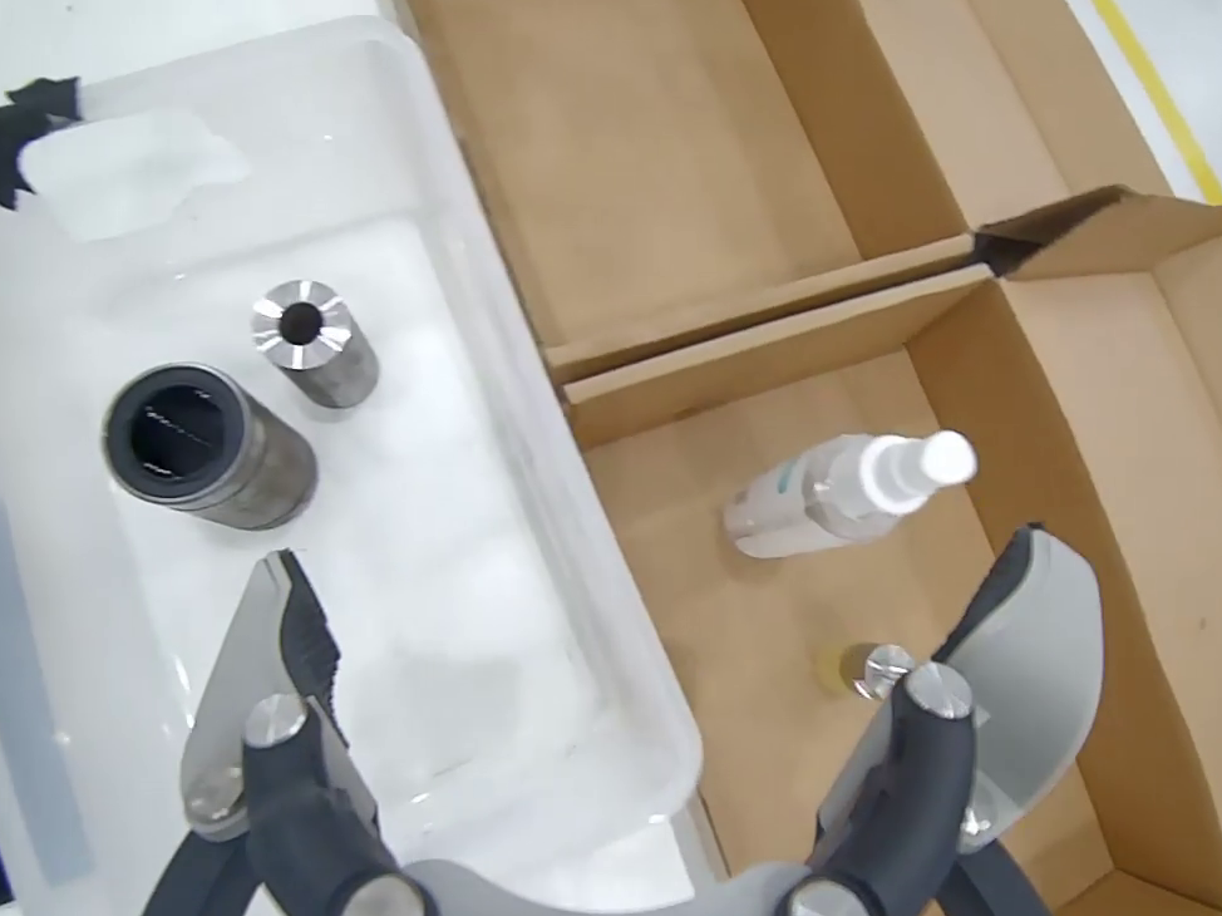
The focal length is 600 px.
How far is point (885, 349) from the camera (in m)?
0.317
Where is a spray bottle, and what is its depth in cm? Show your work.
Position in the image: (842, 496)
Edge pixels: (829, 439), (870, 541)
Apparent size = sqrt((870 - 829)^2 + (541 - 439)^2) = 110 px
Actual size ≈ 3.9 cm
Distance from the camera = focal length * actual size / apparent size = 600 * 3.9 / 110 = 21.3 cm
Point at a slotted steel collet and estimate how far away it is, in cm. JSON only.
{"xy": [309, 353], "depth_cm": 23.5}
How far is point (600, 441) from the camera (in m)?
0.289
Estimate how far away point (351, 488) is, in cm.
27.8
